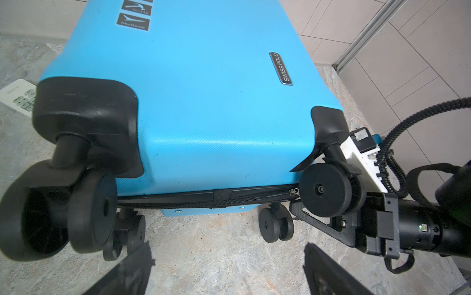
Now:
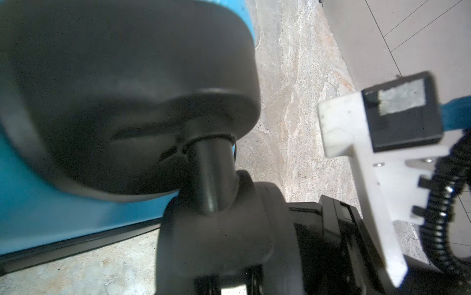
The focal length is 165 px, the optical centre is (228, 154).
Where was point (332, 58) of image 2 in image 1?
[353, 109]
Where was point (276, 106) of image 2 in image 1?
hidden
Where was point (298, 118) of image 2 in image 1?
hidden
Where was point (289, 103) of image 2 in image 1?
hidden
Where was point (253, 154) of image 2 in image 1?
hidden
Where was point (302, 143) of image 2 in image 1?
hidden
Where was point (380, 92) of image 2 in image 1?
moved
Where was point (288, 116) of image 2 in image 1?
hidden
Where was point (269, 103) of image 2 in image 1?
hidden
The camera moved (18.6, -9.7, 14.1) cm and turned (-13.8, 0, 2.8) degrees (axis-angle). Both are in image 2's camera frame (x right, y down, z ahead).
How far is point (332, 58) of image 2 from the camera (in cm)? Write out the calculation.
Same point in image 1: (353, 109)
Lens distortion: small, but non-square pixels can throw off triangulation
Estimated depth ≈ 37.6 cm
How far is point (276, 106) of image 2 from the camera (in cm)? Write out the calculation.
Same point in image 1: hidden, so can't triangulate
Estimated depth ≈ 31.5 cm
